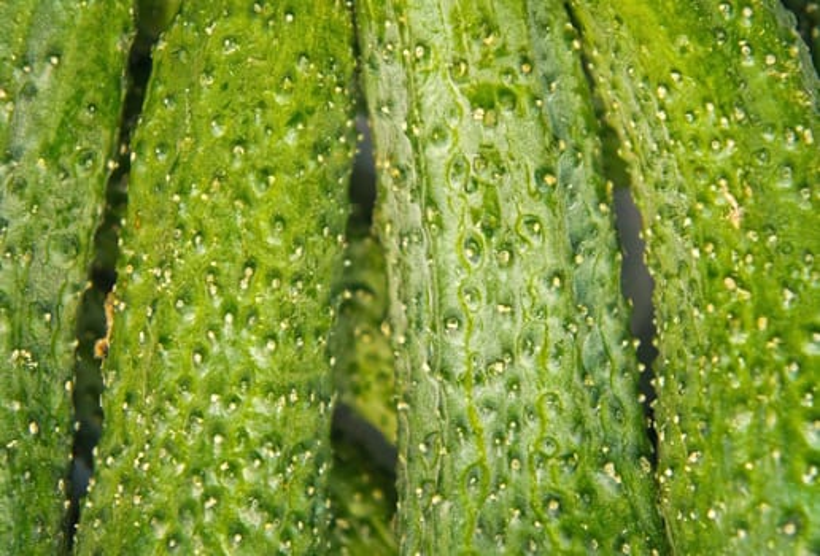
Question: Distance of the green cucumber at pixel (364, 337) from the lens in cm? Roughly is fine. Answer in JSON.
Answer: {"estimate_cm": 24}

